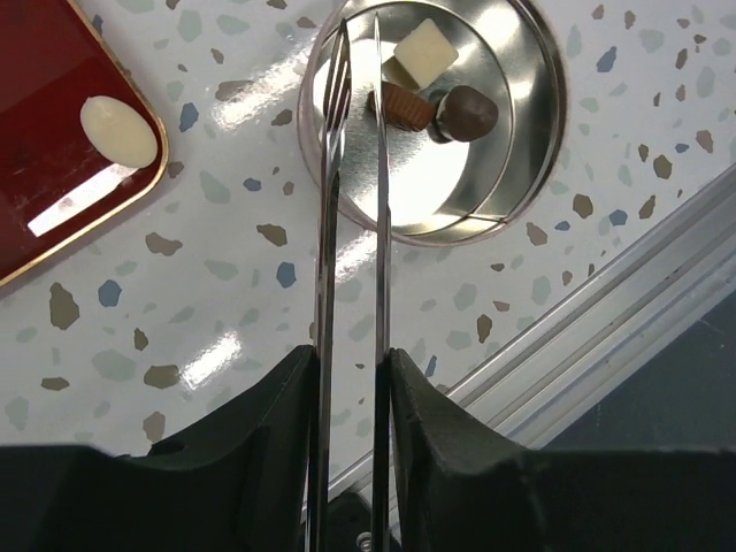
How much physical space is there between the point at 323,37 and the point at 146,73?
0.10 meters

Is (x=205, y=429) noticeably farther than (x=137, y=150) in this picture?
No

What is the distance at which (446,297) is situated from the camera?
0.30 meters

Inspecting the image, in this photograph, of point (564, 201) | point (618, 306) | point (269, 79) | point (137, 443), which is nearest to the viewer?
point (269, 79)

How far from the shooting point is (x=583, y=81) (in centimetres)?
29.7

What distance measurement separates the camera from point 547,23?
0.705 ft

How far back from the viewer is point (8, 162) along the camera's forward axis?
227 millimetres

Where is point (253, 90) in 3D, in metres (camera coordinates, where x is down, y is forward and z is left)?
(-0.106, 0.250, 0.068)

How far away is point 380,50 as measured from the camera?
9.96 inches

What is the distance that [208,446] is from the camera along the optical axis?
6.9 cm

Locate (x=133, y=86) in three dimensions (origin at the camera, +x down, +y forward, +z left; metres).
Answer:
(-0.095, 0.218, 0.119)

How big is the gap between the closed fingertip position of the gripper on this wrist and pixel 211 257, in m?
0.15

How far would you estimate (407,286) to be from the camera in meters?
0.29

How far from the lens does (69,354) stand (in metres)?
0.25

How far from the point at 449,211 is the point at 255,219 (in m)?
0.12

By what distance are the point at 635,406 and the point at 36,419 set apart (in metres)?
0.42

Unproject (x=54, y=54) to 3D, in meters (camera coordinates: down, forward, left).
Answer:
(-0.113, 0.223, 0.161)

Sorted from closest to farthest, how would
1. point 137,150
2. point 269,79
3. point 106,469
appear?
point 106,469
point 137,150
point 269,79

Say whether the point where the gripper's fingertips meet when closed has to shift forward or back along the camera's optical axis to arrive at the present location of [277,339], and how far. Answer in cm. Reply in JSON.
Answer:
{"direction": "forward", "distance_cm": 13.3}

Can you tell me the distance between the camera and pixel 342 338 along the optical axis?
0.955ft

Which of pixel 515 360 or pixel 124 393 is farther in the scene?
pixel 515 360

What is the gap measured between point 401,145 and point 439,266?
0.267ft

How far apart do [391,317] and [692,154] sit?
25.6 centimetres

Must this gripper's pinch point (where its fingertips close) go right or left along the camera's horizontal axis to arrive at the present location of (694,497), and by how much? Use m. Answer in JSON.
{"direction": "right", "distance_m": 0.030}

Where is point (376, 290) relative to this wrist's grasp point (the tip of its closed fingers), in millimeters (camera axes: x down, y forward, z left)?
(-18, 137, -9)
